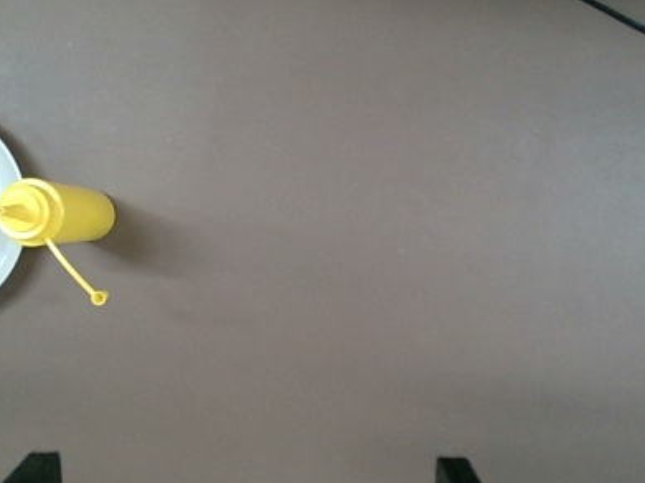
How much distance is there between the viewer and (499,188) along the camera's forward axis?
0.593 meters

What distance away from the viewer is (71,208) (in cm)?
45.1

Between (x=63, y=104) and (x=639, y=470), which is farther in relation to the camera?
(x=639, y=470)

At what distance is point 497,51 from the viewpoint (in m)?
0.588

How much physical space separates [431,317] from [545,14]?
0.975 feet

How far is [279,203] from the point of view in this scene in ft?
1.912

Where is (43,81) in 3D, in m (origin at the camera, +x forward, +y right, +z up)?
(0.570, -0.255, 0.146)

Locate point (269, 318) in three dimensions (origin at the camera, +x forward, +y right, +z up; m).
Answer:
(0.587, -0.049, -0.071)

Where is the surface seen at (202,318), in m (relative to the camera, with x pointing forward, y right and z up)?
(0.584, -0.111, -0.071)

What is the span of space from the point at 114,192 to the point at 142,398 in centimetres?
19.2

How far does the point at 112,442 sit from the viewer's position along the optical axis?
58.6cm

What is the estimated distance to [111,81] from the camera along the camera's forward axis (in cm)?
57.3

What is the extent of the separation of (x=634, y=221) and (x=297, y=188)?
1.027ft

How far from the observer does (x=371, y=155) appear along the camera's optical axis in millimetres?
586

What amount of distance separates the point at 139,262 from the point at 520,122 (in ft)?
1.222

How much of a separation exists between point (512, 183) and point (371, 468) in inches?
11.60

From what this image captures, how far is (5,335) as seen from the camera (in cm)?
57.7

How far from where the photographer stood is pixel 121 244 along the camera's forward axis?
1.898 ft

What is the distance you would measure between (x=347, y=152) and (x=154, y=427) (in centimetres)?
31.1
